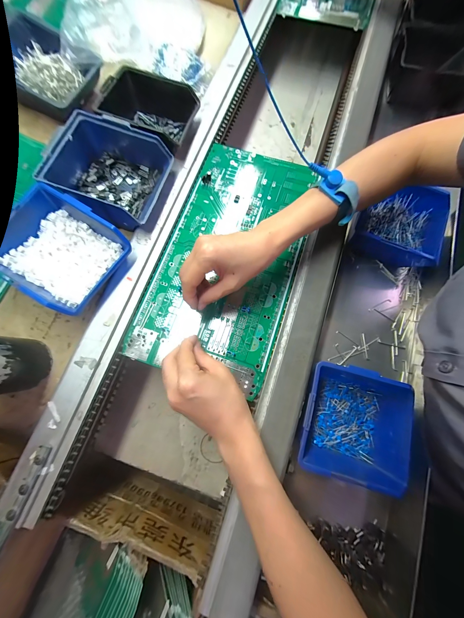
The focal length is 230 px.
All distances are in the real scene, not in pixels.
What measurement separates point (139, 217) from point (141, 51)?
0.968 ft

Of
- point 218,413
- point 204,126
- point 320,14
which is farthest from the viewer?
point 320,14

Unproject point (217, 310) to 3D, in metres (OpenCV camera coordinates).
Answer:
(-0.020, 0.002, 0.314)

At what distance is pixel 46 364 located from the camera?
0.949 ft

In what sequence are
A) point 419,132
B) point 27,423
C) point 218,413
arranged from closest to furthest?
point 218,413 → point 419,132 → point 27,423

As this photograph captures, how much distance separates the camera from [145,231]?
33.1 cm

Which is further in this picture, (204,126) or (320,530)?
(204,126)

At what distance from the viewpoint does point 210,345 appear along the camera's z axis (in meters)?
0.303

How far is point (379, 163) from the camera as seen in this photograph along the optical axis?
0.262m

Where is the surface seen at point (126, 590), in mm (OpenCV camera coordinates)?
(-128, 340, 279)

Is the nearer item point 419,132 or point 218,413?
point 218,413

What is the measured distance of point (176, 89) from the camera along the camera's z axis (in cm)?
36.1

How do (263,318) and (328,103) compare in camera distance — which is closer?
(263,318)

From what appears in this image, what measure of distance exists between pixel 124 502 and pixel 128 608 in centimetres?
10.9

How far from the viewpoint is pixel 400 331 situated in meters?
0.350

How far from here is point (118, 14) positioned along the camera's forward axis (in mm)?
361

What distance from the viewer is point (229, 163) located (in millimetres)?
375

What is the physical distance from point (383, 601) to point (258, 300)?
0.377 m

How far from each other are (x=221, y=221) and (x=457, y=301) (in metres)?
0.290

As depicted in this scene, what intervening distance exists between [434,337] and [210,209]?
1.048ft

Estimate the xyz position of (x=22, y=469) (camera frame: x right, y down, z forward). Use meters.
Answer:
(-0.229, 0.176, 0.253)

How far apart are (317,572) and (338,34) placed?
85.6 centimetres

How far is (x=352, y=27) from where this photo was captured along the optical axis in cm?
47.2
